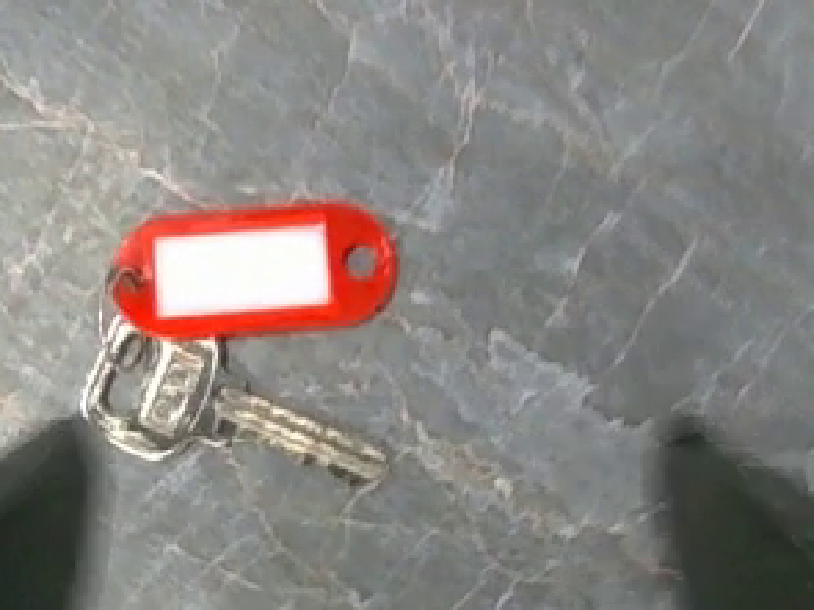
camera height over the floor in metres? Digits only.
0.210
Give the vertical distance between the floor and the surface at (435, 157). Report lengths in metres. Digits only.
0.000
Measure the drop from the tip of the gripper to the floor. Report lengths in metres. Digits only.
0.059
